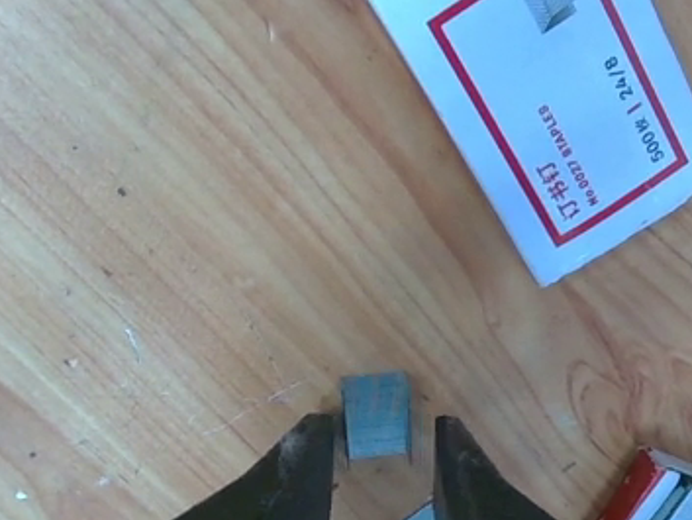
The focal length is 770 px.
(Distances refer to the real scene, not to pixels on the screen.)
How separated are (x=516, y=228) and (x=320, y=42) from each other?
45mm

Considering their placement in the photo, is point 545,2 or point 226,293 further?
point 226,293

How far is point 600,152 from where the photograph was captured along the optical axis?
0.410 ft

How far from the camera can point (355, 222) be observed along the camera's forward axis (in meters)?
0.141

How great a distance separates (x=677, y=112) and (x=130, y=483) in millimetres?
123

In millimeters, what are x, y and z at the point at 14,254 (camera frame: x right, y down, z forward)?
(-57, -1, 139)

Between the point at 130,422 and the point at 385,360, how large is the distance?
0.051 metres

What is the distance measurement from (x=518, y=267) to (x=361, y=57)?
0.048 meters

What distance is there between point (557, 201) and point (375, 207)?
0.033m

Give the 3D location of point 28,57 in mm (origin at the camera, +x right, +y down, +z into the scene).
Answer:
(-51, -32, 130)

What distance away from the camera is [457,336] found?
14.8cm

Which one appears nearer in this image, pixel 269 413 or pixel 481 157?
pixel 481 157

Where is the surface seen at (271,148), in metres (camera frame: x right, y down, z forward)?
(-0.013, -0.019, 0.136)

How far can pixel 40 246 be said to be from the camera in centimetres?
13.9

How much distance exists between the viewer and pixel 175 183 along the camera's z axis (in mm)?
137

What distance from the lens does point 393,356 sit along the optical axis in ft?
0.486

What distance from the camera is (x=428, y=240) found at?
14.2 cm

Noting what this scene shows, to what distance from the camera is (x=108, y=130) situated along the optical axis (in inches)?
5.27

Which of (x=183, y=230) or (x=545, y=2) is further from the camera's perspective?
(x=183, y=230)

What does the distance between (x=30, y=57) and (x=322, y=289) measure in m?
0.061

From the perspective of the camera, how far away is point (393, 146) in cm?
13.7
